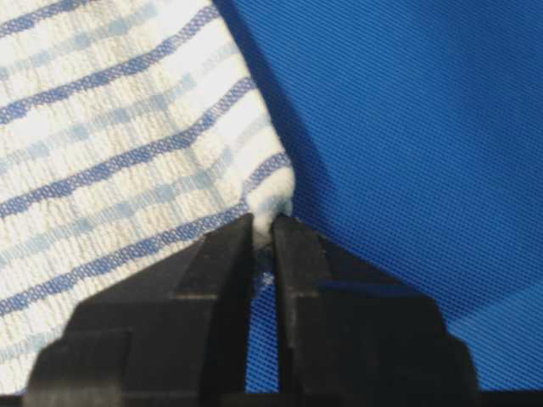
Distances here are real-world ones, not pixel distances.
Can you estimate how far the spot at (142,153) is from the spot at (316,142)? Round it.
Answer:
0.06 metres
Could you estimate how far the spot at (142,153) is from the camera? Round it.
Answer:
0.17 metres
Quick one: depth of the spot at (265,120)? Round it.
Answer:
0.17 metres
How far does the camera sit from the spot at (399,248)? Round it.
Answer:
0.18 metres
please estimate depth for the spot at (63,291)
Round it.
Answer:
0.17 metres
In this picture, how far from the camera is the spot at (232,56)? Round it.
Answer:
0.17 metres
